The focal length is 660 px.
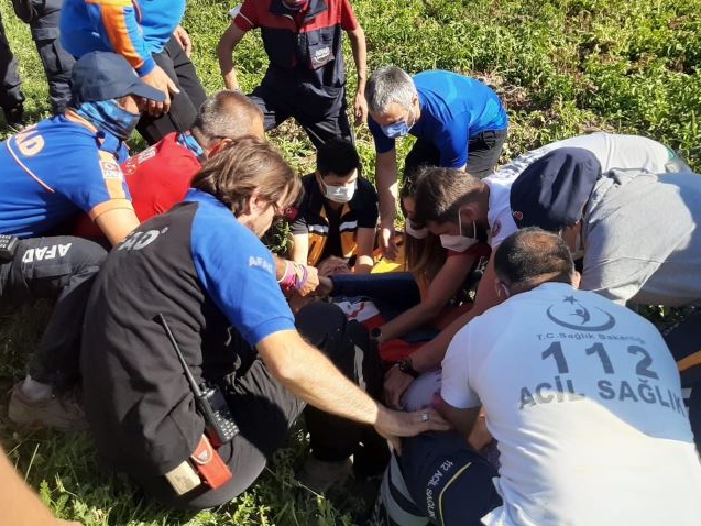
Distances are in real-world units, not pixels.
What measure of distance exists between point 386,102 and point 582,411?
242cm

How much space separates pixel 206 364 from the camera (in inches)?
98.8

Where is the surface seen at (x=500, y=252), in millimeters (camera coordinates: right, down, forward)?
(531, -38, 2335)

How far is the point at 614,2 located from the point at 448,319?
776 centimetres

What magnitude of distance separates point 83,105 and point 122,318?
59.5 inches

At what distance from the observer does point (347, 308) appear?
3.64 metres

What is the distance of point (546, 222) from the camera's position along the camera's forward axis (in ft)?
8.54

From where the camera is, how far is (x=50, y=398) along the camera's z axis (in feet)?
9.55

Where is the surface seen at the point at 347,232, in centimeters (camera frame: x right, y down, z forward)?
(-2, -20, 439)

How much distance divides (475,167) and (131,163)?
2.29 meters

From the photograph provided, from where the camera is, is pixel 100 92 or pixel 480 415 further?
pixel 100 92

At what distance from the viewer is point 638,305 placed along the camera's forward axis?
376cm

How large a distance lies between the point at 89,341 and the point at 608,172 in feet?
7.08

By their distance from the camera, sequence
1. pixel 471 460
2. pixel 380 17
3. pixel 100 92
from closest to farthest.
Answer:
1. pixel 471 460
2. pixel 100 92
3. pixel 380 17

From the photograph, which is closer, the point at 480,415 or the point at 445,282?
the point at 480,415

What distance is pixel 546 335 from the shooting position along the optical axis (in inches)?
75.2

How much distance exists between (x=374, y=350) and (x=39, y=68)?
21.7 feet

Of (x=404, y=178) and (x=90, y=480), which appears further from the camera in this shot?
(x=404, y=178)

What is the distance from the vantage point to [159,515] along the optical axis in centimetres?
256

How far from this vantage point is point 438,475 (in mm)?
2203

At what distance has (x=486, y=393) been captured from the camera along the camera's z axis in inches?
78.7

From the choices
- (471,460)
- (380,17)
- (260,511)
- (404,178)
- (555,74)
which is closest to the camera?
(471,460)

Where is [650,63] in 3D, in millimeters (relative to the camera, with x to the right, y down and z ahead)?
(3333, -2216, 7205)
